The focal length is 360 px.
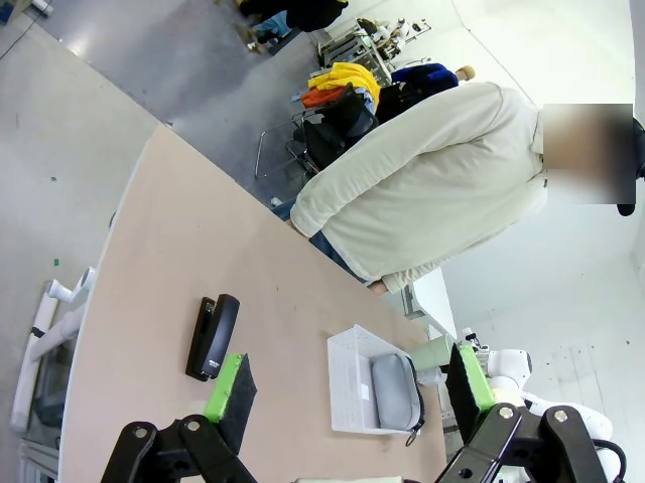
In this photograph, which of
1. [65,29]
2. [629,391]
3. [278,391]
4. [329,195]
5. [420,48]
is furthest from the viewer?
[420,48]

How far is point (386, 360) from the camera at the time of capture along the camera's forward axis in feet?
2.682

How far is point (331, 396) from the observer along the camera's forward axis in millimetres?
687

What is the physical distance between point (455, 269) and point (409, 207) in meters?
2.979

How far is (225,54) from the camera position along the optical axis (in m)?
2.601

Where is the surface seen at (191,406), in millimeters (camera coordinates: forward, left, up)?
(419, 177, -186)

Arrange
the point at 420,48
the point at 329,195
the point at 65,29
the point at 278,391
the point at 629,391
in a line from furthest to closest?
the point at 420,48 → the point at 629,391 → the point at 65,29 → the point at 329,195 → the point at 278,391

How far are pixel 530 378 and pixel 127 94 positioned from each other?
13.320 ft

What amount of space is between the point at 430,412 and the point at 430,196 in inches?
28.36

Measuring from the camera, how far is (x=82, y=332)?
33.1 centimetres

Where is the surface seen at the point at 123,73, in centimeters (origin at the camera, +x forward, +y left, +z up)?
(156.8, 111.6, 101.1)

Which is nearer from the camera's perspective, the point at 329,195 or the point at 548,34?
the point at 329,195

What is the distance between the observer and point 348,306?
0.889 meters

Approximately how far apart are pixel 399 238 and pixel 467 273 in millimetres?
2998

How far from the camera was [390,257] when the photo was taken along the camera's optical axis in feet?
3.137

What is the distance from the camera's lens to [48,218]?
1.035m

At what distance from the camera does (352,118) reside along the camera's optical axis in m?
2.391

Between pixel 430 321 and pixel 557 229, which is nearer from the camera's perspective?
pixel 430 321

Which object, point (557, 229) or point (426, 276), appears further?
point (557, 229)

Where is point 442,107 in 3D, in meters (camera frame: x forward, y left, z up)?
(0.735, -0.251, 0.342)

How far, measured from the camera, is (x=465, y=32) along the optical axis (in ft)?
12.398

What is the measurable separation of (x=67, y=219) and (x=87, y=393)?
111.4 centimetres

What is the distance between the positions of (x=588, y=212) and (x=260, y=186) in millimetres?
2805
